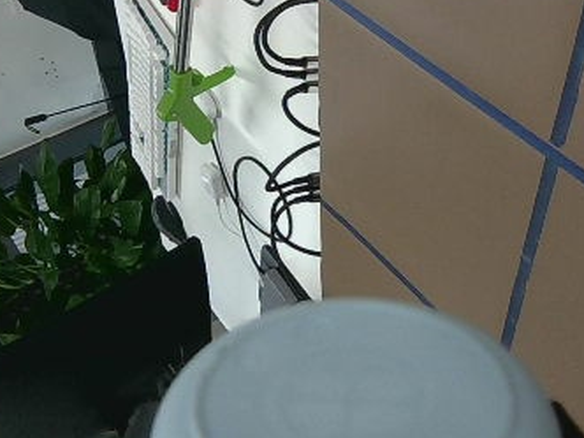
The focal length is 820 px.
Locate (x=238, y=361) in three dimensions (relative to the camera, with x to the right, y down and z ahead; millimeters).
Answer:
(-8, 21, 126)

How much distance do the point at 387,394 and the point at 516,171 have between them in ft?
1.44

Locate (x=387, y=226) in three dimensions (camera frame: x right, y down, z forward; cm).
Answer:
(8.3, 0.6, 71.6)

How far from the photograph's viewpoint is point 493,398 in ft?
0.38

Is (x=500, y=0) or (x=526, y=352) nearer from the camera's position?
(x=500, y=0)

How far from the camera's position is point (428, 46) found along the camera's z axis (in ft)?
1.80

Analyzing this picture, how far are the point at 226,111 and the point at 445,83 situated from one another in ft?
1.99

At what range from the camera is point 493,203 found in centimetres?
57.1

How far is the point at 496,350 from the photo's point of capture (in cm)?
12.5

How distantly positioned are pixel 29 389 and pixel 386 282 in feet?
1.50

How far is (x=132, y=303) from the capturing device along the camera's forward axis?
3.234 ft

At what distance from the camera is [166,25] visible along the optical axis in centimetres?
112.7

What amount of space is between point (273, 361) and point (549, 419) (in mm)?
40

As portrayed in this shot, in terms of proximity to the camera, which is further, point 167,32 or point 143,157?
point 143,157

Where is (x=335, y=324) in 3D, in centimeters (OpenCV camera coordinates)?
(0.7, 1.7, 13.2)

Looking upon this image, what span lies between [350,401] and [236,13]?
0.87 m

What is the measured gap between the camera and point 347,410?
0.380 feet

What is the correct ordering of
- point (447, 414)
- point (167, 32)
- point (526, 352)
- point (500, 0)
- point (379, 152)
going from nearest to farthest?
point (447, 414) < point (500, 0) < point (526, 352) < point (379, 152) < point (167, 32)

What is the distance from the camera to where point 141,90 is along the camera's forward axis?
1.29m

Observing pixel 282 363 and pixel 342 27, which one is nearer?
pixel 282 363

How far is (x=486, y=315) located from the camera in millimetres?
646

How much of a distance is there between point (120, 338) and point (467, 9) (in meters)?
0.67

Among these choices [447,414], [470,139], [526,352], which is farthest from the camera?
[526,352]
